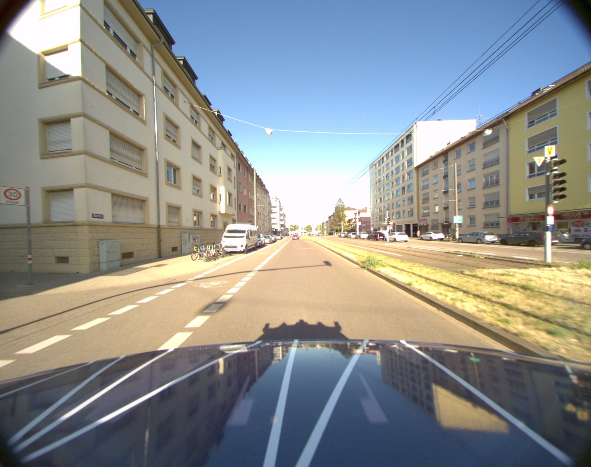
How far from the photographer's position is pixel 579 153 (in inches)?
751

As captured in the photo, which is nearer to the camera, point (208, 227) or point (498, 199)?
point (208, 227)

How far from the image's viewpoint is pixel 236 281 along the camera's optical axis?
7.43m

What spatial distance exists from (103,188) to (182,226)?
663 cm

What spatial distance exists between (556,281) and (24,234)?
67.8 feet

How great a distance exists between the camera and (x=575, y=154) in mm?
19271

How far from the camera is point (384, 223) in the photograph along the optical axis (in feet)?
186

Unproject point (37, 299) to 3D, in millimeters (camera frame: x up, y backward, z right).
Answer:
(-1913, -6298, -7857)

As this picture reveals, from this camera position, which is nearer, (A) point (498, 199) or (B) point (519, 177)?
(B) point (519, 177)

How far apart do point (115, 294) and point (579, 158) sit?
35078mm

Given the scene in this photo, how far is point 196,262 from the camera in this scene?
40.5ft

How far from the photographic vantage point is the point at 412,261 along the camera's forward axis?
1121cm

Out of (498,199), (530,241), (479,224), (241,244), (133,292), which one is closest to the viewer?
(133,292)

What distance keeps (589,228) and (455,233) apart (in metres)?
16.0

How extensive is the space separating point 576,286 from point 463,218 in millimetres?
33046

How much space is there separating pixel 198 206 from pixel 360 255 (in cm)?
1463

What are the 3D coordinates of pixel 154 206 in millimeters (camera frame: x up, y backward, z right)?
(1838, -13087, -8940)

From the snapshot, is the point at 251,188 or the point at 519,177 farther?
the point at 251,188

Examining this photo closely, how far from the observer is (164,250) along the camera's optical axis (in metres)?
14.0

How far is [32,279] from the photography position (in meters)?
8.72

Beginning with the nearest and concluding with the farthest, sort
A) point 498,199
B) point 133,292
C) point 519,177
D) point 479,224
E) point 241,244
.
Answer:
point 133,292 < point 241,244 < point 519,177 < point 498,199 < point 479,224

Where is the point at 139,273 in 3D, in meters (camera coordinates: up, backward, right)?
(-1.69, -9.26, -7.01)

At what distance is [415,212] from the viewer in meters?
45.2
